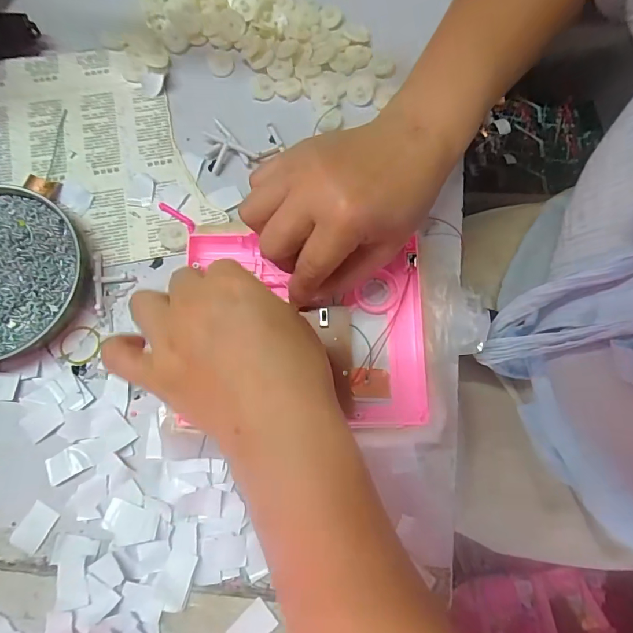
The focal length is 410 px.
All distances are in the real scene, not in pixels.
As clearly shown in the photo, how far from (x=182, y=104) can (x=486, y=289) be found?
1.076ft

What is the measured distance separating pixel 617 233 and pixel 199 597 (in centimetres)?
33.6

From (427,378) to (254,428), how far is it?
5.70 inches

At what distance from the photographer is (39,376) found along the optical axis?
12.18 inches

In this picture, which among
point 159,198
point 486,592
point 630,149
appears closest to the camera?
point 630,149

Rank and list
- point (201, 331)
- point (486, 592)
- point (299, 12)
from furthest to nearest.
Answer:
point (486, 592)
point (299, 12)
point (201, 331)

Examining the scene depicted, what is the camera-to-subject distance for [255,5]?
36.4 centimetres

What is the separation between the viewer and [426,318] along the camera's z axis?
286 mm

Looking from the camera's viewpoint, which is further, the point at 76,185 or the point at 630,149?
the point at 76,185

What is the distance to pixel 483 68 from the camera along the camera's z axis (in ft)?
0.793

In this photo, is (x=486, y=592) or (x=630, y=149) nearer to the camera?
(x=630, y=149)

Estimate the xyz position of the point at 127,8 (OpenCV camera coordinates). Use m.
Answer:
(-0.177, -0.287, 0.385)

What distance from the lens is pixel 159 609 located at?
26.5 cm

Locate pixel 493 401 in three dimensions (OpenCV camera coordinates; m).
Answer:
(0.155, 0.075, 0.363)

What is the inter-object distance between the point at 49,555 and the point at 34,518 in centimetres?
2.7

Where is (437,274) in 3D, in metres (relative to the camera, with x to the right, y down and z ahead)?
(0.087, -0.030, 0.299)

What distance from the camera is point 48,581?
27.3 centimetres

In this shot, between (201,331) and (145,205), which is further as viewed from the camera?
(145,205)

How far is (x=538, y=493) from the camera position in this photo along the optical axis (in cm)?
34.1

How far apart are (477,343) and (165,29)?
381 millimetres

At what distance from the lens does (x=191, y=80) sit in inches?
14.59

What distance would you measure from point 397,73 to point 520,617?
0.945m

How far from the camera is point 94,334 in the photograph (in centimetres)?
31.8
